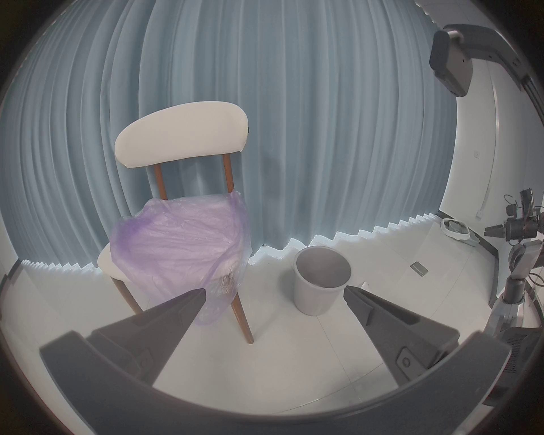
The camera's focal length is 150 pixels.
Query: Find the distance between pixel [348, 311] and the camera. Round it.
Result: 23 in
Query: depth of pixel [344, 261]
Round it.
Result: 24 in
Query: As seen in the photo, which lies farther from the camera: pixel [396, 135] or pixel [197, 162]?
Result: pixel [396, 135]
Query: From this vantage point, how far off is pixel [349, 153]? Round it.
Result: 30 in
